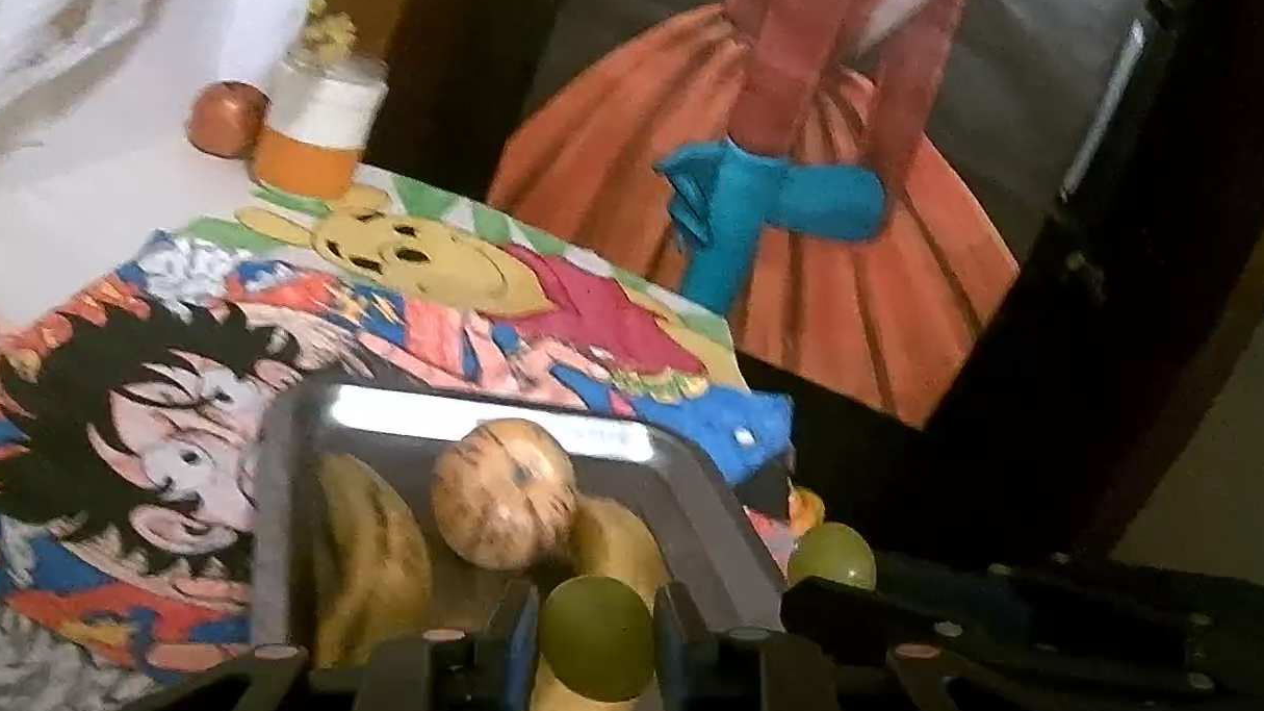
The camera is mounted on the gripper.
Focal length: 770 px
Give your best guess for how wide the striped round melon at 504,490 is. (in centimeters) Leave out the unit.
4.9
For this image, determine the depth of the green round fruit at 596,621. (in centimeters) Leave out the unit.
14.9
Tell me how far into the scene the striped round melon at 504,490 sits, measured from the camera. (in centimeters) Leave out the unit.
25.4
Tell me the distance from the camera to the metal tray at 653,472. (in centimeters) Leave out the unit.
36.7
